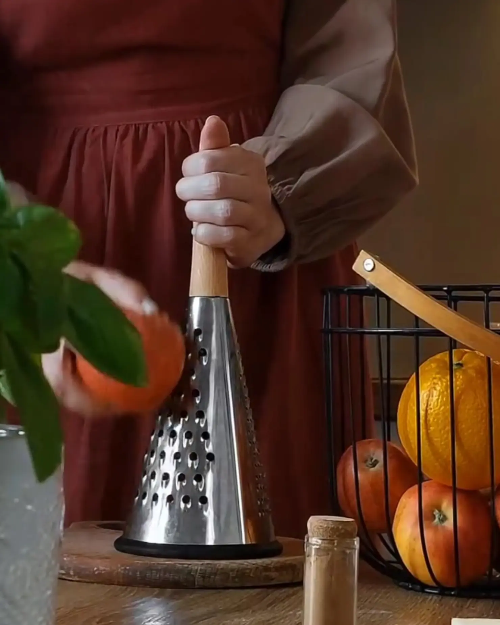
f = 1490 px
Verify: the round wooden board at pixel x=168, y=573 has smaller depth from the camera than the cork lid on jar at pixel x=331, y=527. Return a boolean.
False
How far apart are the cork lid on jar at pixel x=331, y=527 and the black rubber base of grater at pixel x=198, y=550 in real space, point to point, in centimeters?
22.8 centimeters
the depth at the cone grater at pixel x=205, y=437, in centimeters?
110.3 centimeters
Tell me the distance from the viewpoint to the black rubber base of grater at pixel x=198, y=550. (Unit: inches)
41.9 inches
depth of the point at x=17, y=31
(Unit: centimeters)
142.1 centimeters
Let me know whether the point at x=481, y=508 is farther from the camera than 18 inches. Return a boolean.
True
